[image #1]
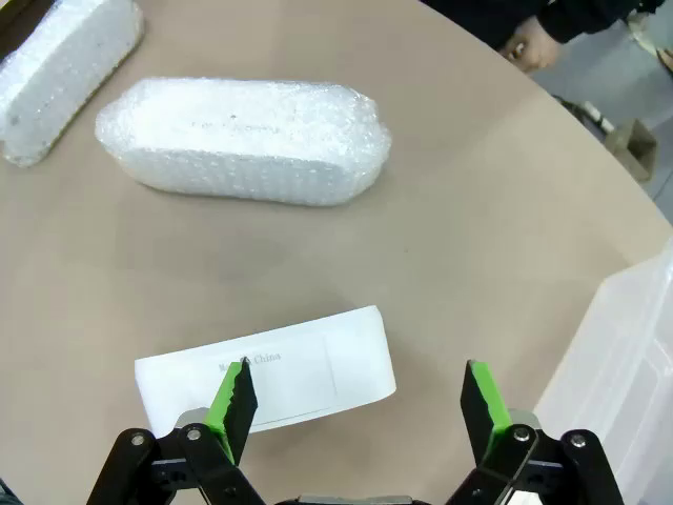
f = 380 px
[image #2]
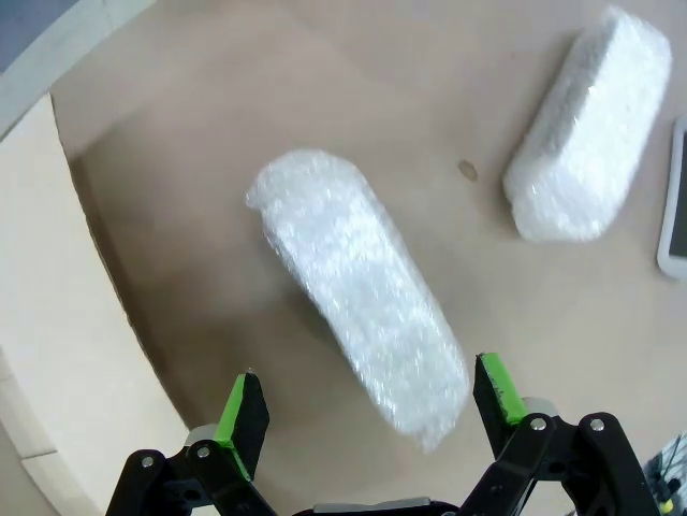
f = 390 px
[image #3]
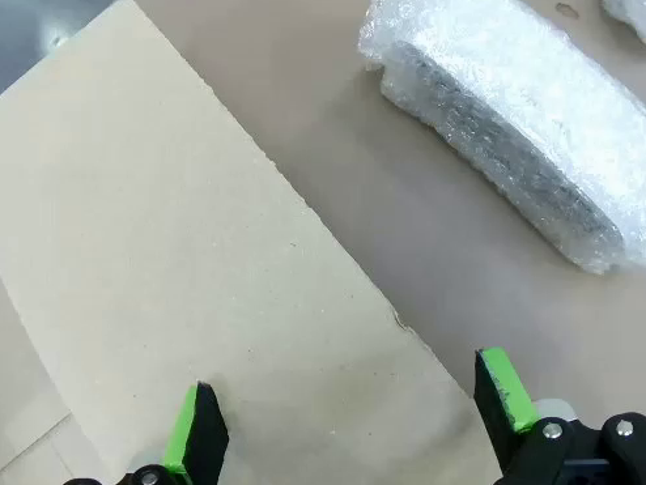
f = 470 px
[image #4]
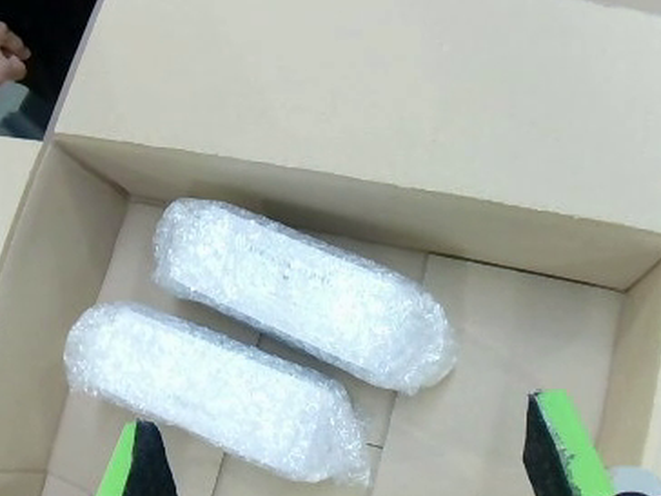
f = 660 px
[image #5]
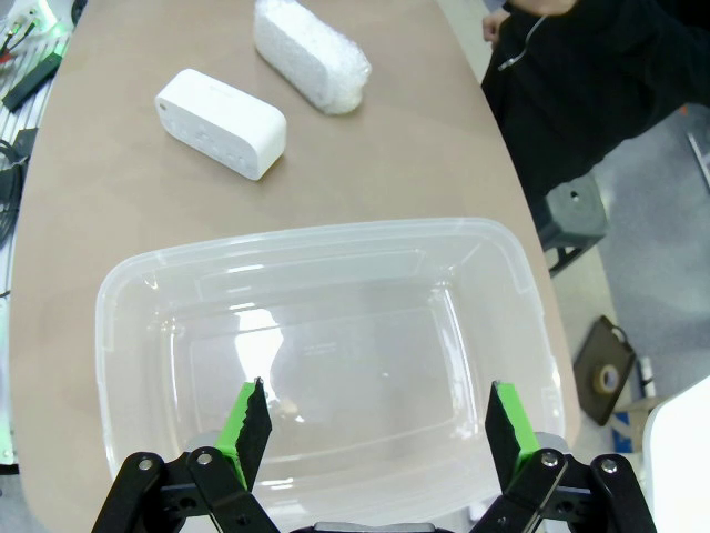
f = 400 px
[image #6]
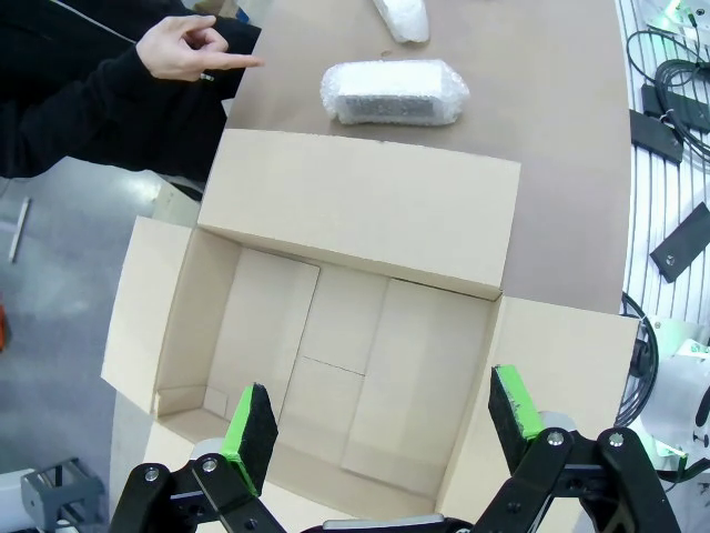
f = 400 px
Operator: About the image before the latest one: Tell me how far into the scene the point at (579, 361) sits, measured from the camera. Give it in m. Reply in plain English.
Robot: It's 1.388 m away.
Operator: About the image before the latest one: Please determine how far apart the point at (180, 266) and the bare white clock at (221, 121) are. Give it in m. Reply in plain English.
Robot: ~0.148 m
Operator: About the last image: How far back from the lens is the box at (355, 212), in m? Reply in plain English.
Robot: It's roughly 0.390 m from the lens.
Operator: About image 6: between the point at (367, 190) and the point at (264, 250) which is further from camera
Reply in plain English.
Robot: The point at (264, 250) is the farther one.
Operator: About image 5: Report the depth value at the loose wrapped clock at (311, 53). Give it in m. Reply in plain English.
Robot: Approximately 0.379 m.
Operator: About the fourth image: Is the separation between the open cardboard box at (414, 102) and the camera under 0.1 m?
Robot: Nope
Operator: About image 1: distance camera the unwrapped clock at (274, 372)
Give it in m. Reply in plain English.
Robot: Estimated at 0.175 m.
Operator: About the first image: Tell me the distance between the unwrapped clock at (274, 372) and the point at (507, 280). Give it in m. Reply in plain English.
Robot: 0.189 m
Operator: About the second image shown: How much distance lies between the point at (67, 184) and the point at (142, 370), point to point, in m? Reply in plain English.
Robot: Looks like 0.099 m.
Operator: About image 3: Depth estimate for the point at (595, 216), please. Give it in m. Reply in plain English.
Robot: The depth is 0.167 m.
